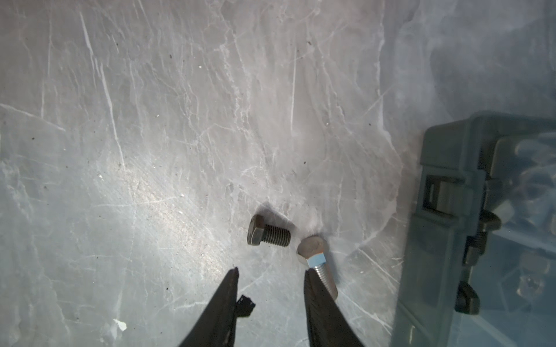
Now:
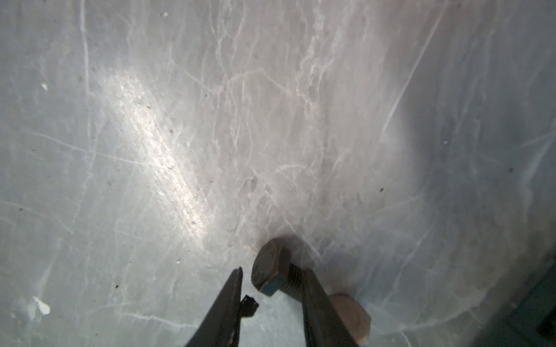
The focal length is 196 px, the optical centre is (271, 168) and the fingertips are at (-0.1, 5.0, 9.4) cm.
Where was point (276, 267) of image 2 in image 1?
[255, 225]
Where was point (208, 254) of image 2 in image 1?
[219, 242]
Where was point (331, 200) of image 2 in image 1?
[279, 180]
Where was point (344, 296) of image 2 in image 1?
[311, 237]
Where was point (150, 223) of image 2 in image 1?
[178, 235]
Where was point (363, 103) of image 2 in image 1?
[274, 120]
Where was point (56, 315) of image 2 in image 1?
[131, 328]
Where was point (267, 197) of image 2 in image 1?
[242, 192]
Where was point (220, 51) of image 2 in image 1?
[191, 123]
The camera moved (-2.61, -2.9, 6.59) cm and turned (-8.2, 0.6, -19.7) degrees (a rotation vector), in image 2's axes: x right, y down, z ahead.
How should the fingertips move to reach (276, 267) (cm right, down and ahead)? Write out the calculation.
In image 1: (255, 225)
Lens distortion: small
With the camera's turn undone = (255, 225) rotated by (8.2, -0.6, 19.7) degrees = (240, 187)
Parallax in y = 187 - 267 = -80 px
Pixels from centre = 187 - 168 = 19 px
Depth = (focal length * move down - pixels from centre * move ahead) / parallax = (196 * (-2.9) - 19 * 6.59) / (-80) = (-568.4 - 125.21) / (-80) = -693.61 / (-80) = 8.7 cm
Right of the camera ≈ 0.2 cm
Down from the camera ≈ 4.1 cm
Offset = (right, down, depth) - fingertips = (0.2, 4.1, 8.7) - (-0.1, 5.0, 9.4) = (0.3, -0.9, -0.7) cm
Between the fingers? maybe
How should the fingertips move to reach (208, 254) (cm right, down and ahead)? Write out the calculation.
In image 1: (219, 242)
Lens distortion: small
With the camera's turn undone = (219, 242) rotated by (8.2, -0.6, 19.7) degrees = (202, 191)
Parallax in y = 191 - 254 = -63 px
Pixels from centre = 191 - 168 = 23 px
Depth = (focal length * move down - pixels from centre * move ahead) / parallax = (196 * (-2.9) - 23 * 6.59) / (-63) = (-568.4 - 151.57) / (-63) = -719.97 / (-63) = 11.4 cm
Right of the camera ≈ -3.7 cm
Down from the camera ≈ 4.7 cm
Offset = (right, down, depth) - fingertips = (-3.7, 4.7, 11.4) - (-0.1, 5.0, 9.4) = (-3.6, -0.3, 2.0) cm
Between the fingers? no
